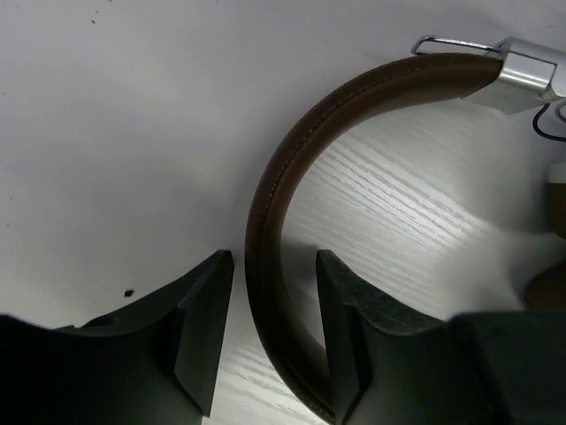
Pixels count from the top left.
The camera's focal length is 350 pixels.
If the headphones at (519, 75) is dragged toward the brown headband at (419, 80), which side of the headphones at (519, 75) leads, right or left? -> Left
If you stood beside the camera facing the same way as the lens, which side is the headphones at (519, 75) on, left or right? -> Right
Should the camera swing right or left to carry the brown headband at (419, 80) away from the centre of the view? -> Left
